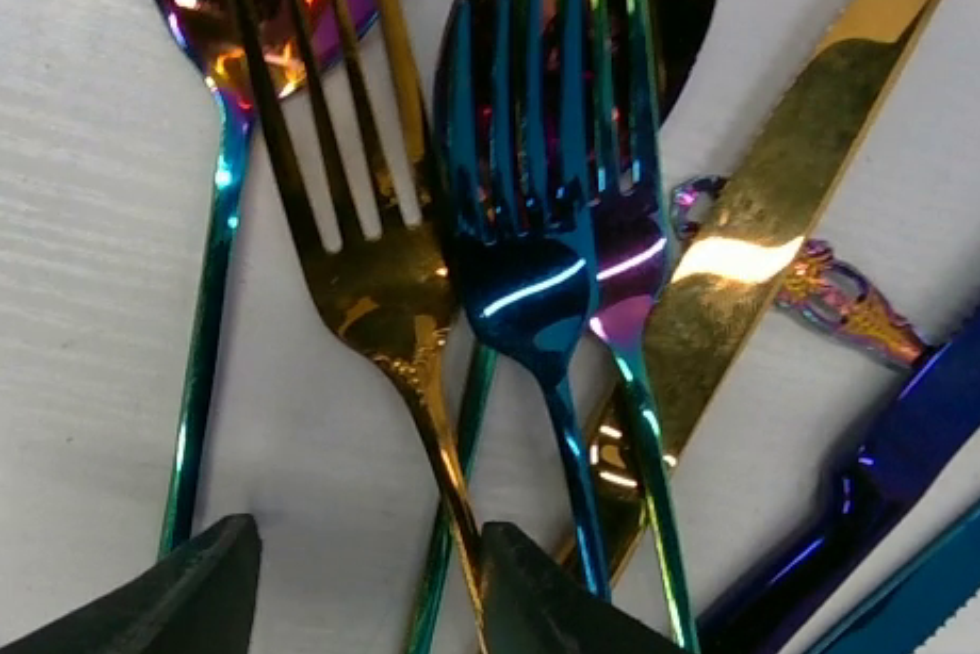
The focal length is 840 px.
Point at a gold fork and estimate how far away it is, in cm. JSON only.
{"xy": [380, 290], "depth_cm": 13.8}
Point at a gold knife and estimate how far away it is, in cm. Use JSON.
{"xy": [727, 280], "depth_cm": 14.5}
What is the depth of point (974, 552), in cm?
17.6
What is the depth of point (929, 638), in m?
0.18
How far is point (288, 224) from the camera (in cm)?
13.5
